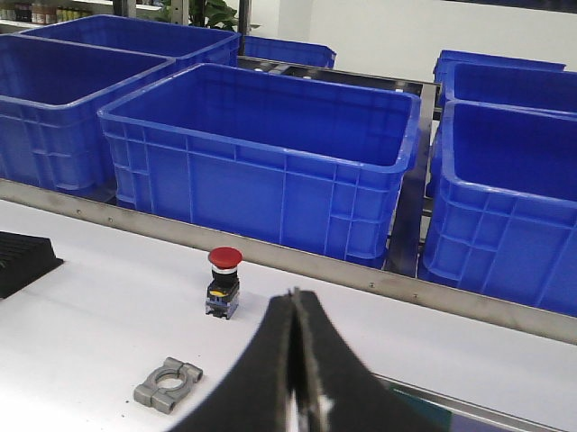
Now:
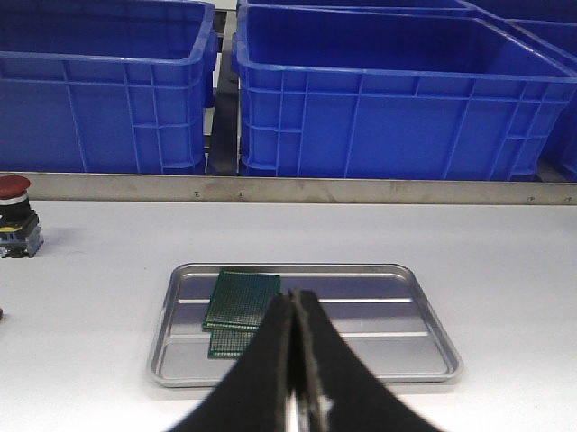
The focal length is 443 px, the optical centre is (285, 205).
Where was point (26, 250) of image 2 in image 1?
[225, 313]
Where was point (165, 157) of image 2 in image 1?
[350, 246]
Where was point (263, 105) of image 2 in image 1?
[460, 219]
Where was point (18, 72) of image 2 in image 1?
[249, 157]
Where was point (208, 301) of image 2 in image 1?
hidden
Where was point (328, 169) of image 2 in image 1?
[518, 293]
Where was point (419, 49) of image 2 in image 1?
out of view
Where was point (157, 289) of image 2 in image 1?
hidden
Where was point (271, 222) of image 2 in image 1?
[445, 338]
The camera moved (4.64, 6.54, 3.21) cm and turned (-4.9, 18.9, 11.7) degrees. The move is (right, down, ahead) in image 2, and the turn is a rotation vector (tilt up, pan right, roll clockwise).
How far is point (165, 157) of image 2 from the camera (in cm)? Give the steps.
Match in image 1: (350, 246)
Lens distortion: small
Corrected for the turn = (350, 246) rotated by (4.9, -18.9, -11.7) degrees = (207, 209)
Parallax in y = 209 − 157 = 52 px
Pixels from centre = 209 − 205 = 4 px
Depth = (focal length × move down − pixels from centre × move ahead) / parallax = (443 × 6.54 − 4 × 3.21) / 52 = (2897.22 − 12.84) / 52 = 2884.38 / 52 = 55.5 cm
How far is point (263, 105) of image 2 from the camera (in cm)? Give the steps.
Match in image 1: (460, 219)
Lens distortion: small
Corrected for the turn = (460, 219) rotated by (4.9, -18.9, -11.7) degrees = (302, 162)
Parallax in y = 162 − 105 = 57 px
Pixels from centre = 162 − 205 = -43 px
Depth = (focal length × move down − pixels from centre × move ahead) / parallax = (443 × 6.54 − (-43) × 3.21) / 57 = (2897.22 − (-138.03)) / 57 = 3035.25 / 57 = 53.2 cm
